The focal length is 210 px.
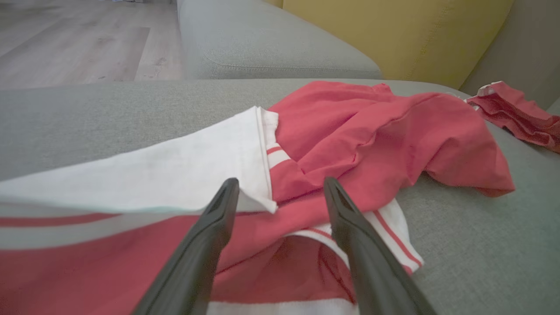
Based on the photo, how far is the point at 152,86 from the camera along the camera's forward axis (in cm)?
27.0

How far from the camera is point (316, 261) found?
12.4 cm

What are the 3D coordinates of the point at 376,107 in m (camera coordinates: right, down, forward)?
(0.077, -0.047, 0.170)

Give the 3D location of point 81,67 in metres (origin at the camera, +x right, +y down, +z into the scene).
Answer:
(-1.061, -0.535, 1.089)

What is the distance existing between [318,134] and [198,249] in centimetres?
12.4

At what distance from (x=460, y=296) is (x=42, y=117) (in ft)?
1.214

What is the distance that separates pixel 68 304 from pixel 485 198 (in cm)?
32.3

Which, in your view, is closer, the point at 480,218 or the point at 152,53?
the point at 480,218

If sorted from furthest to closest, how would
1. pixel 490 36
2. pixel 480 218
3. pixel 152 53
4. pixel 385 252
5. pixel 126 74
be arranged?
pixel 152 53 → pixel 126 74 → pixel 490 36 → pixel 480 218 → pixel 385 252

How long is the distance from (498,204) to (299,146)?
0.208 m

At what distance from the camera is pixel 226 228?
0.084 metres

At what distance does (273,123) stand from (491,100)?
422 mm

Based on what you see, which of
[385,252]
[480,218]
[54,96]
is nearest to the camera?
[385,252]

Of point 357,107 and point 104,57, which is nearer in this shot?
point 357,107

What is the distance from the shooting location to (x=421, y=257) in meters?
0.145

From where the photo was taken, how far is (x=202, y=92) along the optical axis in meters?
0.272

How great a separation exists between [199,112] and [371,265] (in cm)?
21.8

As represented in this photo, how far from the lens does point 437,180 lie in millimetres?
203

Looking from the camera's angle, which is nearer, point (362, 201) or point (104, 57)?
point (362, 201)

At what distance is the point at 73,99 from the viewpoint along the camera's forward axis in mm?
221

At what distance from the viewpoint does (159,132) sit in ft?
0.633

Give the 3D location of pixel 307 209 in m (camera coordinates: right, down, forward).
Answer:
(0.016, 0.024, 0.123)

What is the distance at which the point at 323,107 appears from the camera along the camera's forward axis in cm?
19.7
